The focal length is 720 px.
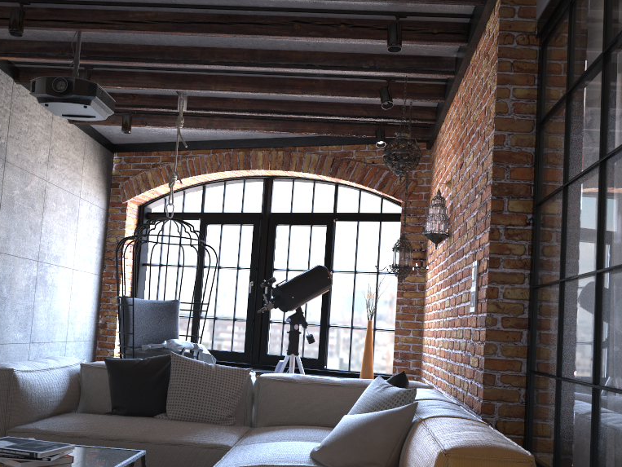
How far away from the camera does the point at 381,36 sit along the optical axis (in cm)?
418

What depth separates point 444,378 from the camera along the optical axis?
4.54 m

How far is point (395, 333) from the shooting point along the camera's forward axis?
6276 mm

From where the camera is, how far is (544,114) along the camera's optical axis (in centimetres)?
329

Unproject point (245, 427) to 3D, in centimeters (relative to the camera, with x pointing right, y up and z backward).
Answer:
(-36, -108, -400)

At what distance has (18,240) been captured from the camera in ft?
18.2

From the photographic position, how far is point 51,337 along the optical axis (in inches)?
245

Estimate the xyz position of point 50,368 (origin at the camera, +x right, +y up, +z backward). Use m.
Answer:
(-1.44, -0.75, -3.94)

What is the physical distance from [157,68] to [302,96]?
1.05m

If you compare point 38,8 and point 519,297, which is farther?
point 38,8

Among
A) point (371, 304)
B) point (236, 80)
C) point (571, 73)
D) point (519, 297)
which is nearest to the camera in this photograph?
point (571, 73)

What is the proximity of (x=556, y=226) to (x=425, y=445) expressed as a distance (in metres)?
1.16

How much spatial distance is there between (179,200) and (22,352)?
4030 centimetres

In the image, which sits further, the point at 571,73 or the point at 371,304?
the point at 371,304

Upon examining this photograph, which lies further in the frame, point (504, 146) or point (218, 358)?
point (218, 358)

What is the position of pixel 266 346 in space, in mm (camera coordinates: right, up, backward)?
(-435, -1100, -6966)

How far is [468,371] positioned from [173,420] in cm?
157

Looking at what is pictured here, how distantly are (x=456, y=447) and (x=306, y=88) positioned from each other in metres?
3.61

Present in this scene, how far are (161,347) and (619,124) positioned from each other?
3.90 meters

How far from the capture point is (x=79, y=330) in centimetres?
687

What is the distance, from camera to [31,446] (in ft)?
7.49

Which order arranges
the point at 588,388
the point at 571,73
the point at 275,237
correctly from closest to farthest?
the point at 588,388
the point at 571,73
the point at 275,237

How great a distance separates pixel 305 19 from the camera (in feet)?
13.9
